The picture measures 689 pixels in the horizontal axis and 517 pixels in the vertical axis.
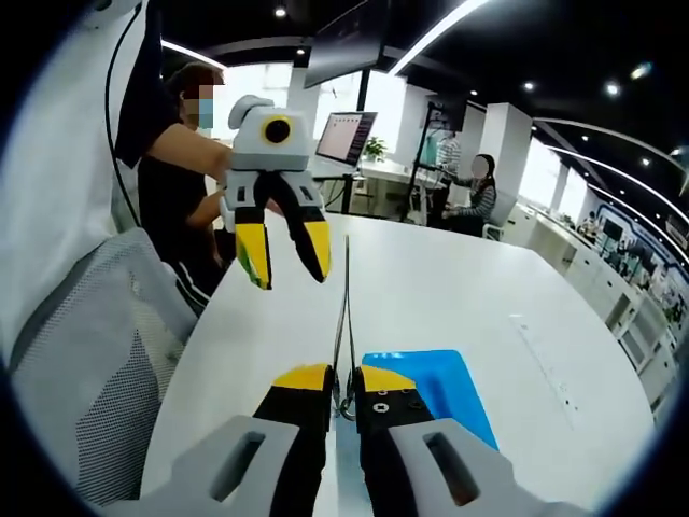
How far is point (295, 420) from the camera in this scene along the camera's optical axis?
0.198 feet

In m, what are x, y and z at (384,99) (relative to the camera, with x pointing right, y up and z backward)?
(0.727, 3.085, -3.430)

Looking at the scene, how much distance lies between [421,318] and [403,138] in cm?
436.5

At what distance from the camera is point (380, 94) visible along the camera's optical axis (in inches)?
132.81

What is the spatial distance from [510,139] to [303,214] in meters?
4.529

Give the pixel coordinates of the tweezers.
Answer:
(346, 301)

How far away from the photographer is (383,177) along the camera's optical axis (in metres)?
2.043

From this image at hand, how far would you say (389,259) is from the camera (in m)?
0.520

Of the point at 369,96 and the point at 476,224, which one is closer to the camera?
the point at 476,224

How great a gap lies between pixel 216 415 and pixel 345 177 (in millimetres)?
734

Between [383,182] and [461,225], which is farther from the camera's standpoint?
[383,182]

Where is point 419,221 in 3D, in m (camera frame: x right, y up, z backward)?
(0.777, 0.446, -2.303)

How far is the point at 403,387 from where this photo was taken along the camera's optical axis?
83 millimetres

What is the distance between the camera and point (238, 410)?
0.597 ft

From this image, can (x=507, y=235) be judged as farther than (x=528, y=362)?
Yes

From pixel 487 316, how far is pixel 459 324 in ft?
0.289

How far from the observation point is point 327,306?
0.353 m

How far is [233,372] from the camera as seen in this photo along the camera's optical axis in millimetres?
221

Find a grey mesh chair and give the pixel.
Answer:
[97,366]
